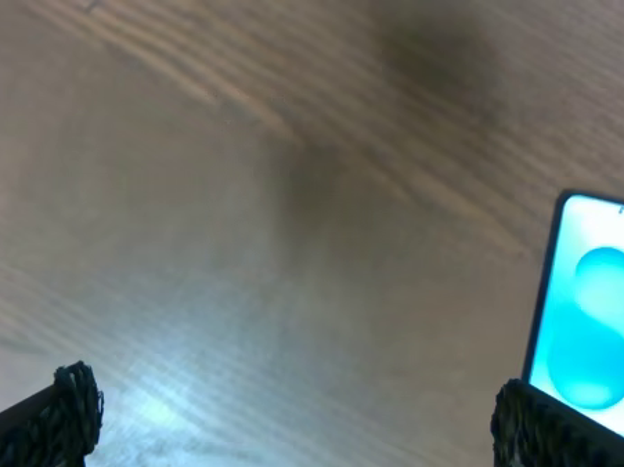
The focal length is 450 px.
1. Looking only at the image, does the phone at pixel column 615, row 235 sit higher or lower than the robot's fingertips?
higher
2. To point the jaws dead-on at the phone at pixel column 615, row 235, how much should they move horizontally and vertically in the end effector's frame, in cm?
right by 20.0, down by 4.3
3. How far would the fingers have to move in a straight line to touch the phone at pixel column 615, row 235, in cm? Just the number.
27.6
